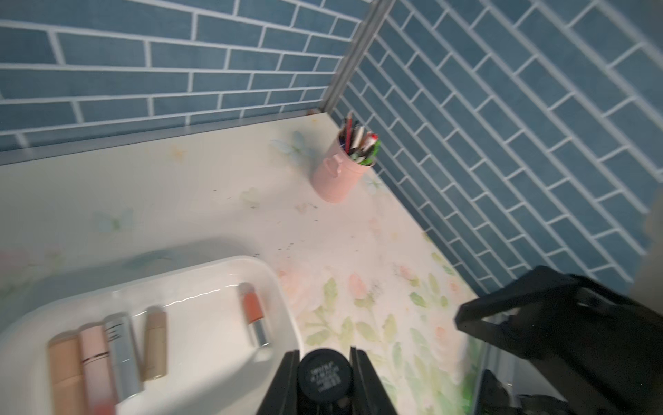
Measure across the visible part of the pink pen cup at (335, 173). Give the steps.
Actual size ≈ 8.1 cm
Endpoints: (321, 161), (352, 187)
Apparent size = √((352 − 321)² + (187 − 161)²) = 40 px
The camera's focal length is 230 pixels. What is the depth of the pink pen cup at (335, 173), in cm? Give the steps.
Depth = focal length × actual size / apparent size = 230 × 8.1 / 40 = 46.6 cm
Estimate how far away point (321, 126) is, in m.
0.66
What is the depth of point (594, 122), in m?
0.42
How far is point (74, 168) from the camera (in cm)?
31.2
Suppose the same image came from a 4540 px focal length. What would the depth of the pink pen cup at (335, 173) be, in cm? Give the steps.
Depth = focal length × actual size / apparent size = 4540 × 8.1 / 40 = 919.4 cm
